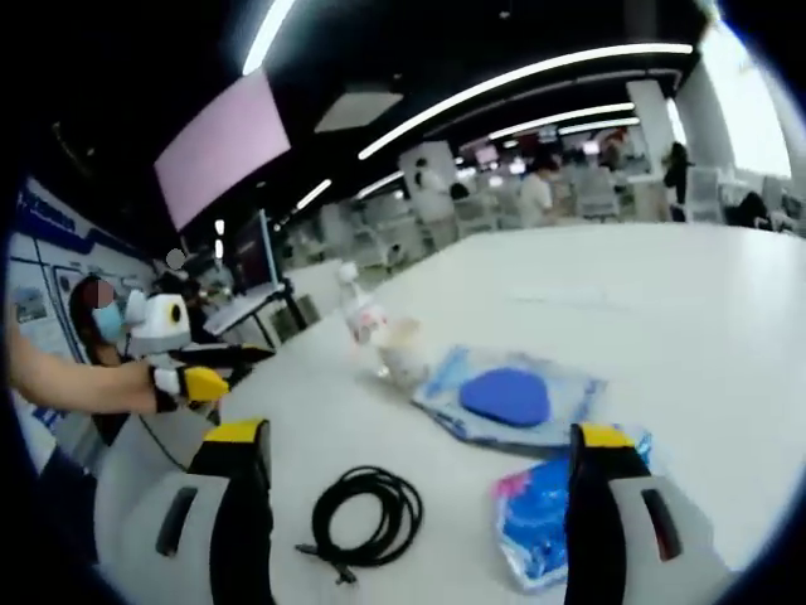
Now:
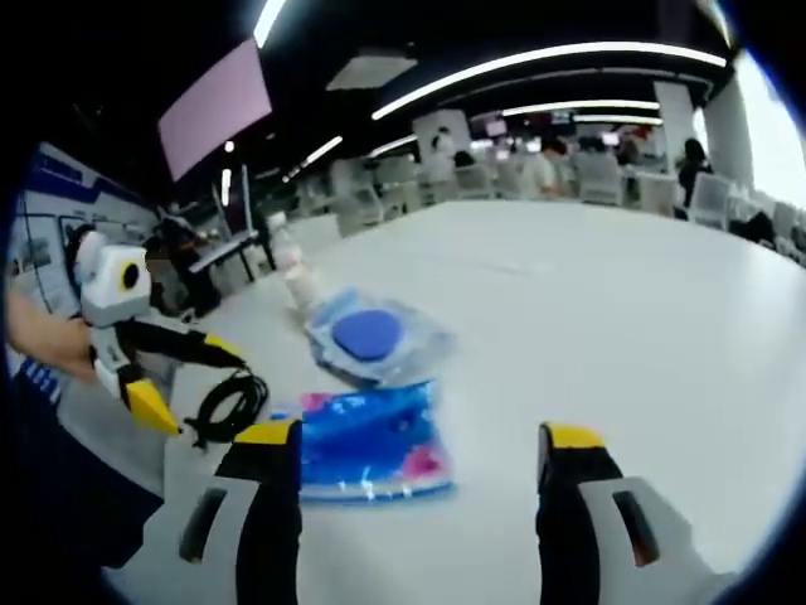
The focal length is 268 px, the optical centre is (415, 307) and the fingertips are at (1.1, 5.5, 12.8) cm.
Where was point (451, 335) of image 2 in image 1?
[605, 383]
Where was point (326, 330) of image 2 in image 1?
[451, 400]
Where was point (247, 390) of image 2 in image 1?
[380, 494]
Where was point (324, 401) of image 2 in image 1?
[523, 484]
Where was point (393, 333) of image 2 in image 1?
[542, 391]
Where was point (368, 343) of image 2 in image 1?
[521, 407]
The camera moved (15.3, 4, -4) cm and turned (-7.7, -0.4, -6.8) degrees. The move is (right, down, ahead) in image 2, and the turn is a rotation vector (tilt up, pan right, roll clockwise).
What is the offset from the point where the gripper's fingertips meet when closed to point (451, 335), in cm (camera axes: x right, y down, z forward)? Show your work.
Same point in image 1: (605, 383)
Lens distortion: too large to triangulate
Estimated depth ~ 27.1 cm
Right of the camera = (x - centre x) * depth / focal length = (451 - 415) * 27.1 / 268 = 3.6 cm
Down from the camera = (y - centre y) * depth / focal length = (335 - 307) * 27.1 / 268 = 2.8 cm
From the fingertips = (right, down, depth) - fingertips = (3.6, 2.8, 27.1) - (1.1, 5.5, 12.8) = (2.5, -2.7, 14.3) cm
If I closed now, would that point be between the fingertips? no
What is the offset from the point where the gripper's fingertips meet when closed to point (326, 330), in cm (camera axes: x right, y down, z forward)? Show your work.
Same point in image 1: (451, 400)
Lens distortion: small
Without the rotation = (451, 400) rotated by (7.7, 0.4, 6.8) degrees = (443, 365)
Disparity in x = 443 - 326 = 117 px
Pixels from centre = 443 - 415 = 28 px
Depth = (focal length * move right - pixels from centre * move ahead) / disparity = (268 * 15.3 - 28 * (-4)) / 117 = (4100.4 - (-112)) / 117 = 4212.4 / 117 = 36.0 cm
Right of the camera ~ -12.5 cm
Down from the camera ~ 3.3 cm
From the fingertips = (right, down, depth) - fingertips = (-12.5, 3.3, 36.0) - (1.1, 5.5, 12.8) = (-13.6, -2.2, 23.2) cm
If I closed now, would that point be between the fingertips? no
